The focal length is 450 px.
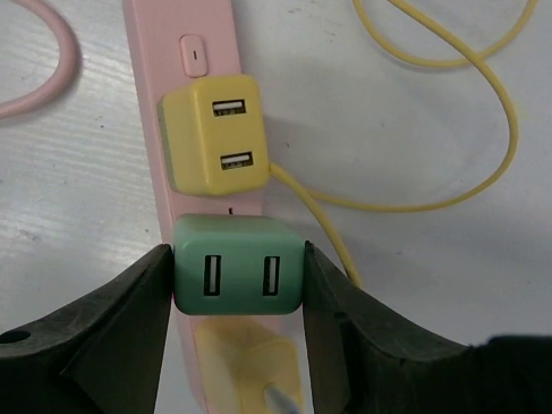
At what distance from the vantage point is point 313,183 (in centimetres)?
22.9

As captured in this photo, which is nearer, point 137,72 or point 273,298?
point 273,298

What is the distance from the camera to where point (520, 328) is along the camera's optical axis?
24.7cm

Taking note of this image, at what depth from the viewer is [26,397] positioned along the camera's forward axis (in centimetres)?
5.3

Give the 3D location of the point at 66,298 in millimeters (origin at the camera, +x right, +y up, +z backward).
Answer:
(-111, -48, -229)

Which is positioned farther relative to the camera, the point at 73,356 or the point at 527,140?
the point at 527,140

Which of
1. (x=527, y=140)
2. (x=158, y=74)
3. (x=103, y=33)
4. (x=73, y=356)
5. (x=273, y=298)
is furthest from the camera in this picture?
(x=527, y=140)

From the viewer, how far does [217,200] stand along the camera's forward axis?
0.643ft

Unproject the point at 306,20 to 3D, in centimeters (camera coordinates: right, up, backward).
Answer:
(1.5, 9.1, -21.7)

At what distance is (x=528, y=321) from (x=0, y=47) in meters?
0.31

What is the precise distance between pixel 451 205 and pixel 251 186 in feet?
0.42

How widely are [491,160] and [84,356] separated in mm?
221

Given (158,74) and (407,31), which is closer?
(158,74)

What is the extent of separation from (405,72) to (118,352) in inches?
7.58

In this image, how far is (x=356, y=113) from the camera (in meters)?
0.23

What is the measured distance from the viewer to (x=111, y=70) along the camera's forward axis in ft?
0.70

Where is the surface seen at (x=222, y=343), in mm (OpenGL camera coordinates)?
(-21, -54, -178)

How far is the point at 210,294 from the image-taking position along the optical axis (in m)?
0.13

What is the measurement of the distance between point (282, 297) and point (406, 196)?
122 mm

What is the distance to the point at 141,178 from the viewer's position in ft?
0.73

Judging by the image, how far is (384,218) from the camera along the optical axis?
23.4 cm

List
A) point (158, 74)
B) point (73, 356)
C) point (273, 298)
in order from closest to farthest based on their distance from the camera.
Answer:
point (73, 356) < point (273, 298) < point (158, 74)

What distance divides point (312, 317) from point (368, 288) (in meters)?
0.13
